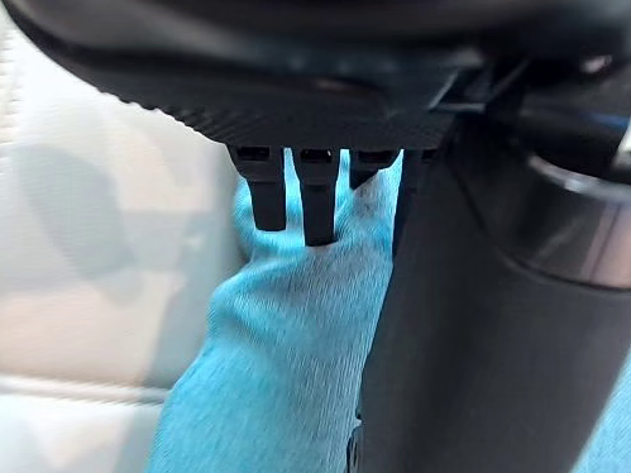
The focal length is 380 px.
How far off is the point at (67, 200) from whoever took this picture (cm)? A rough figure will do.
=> 18
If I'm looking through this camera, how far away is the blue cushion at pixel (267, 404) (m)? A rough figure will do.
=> 0.16
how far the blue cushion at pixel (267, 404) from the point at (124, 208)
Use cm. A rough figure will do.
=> 12
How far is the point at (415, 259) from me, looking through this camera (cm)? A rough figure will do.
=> 6
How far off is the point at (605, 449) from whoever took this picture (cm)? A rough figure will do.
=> 14
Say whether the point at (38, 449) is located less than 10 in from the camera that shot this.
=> yes
